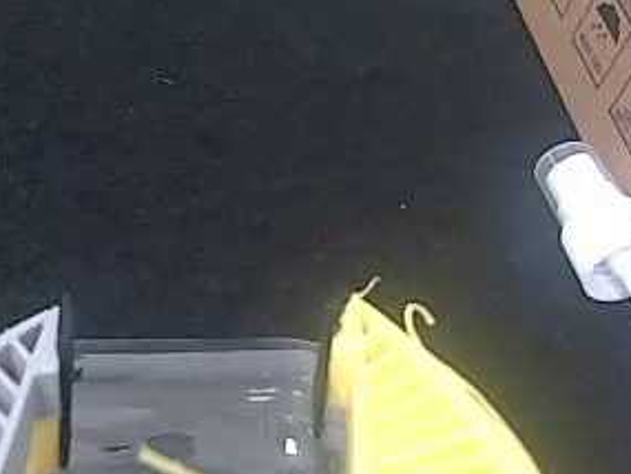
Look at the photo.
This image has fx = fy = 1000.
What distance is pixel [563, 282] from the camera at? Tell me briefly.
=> 30 cm or so.
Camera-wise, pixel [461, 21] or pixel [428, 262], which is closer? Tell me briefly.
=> Pixel [428, 262] is the nearer one.
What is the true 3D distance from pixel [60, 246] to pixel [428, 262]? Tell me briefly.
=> Just about 10 cm.
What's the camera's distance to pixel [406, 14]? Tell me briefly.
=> Close to 37 cm.
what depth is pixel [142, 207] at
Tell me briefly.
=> The depth is 28 cm.
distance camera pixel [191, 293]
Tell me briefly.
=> Somewhere near 26 cm.
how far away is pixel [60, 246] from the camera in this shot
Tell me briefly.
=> Looks like 26 cm.
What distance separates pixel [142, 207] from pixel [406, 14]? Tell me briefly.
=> approx 14 cm
